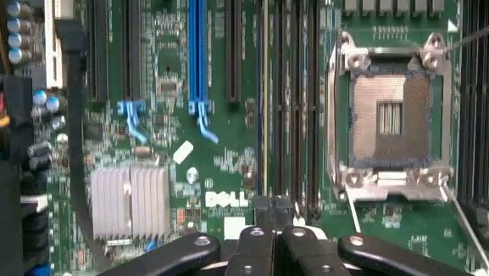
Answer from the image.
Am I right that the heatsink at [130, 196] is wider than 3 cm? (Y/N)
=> Y
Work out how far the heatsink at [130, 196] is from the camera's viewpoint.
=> roughly 20.0 cm
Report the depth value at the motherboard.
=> roughly 20.1 cm
